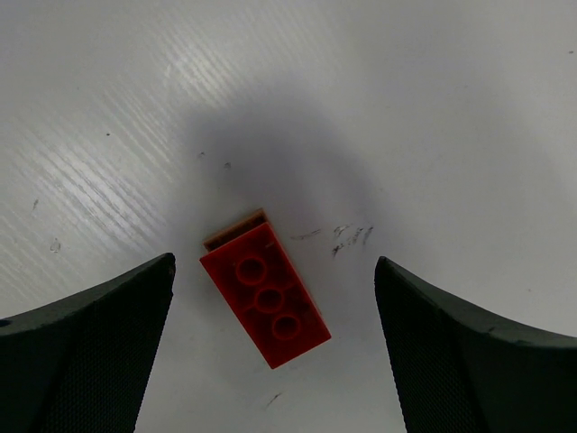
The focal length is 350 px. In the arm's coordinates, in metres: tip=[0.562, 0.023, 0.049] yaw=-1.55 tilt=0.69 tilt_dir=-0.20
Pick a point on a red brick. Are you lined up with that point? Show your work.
Red brick: at (264, 294)
Where the gripper would land if it went straight down: (273, 260)
Offset right in the image ≈ -0.004 m
Offset up in the image ≈ -0.016 m
Image right, in the arm's axes = (cos(yaw), sin(yaw)) = (cos(-1.55), sin(-1.55)) = (0.021, -1.000)
Image up, in the arm's axes = (-sin(yaw), cos(yaw)) = (1.000, 0.021)
Move = offset right · image right + offset up · image up = -0.004 · (0.021, -1.000) + (-0.016) · (1.000, 0.021) = (-0.016, 0.004) m
Target = tip + move = (0.562, 0.023) + (-0.016, 0.004) = (0.546, 0.027) m
Distance to move = √((-0.016)² + 0.004²) = 0.016 m
Lined up (within 0.02 m)? 0.016 < 0.02, so yes
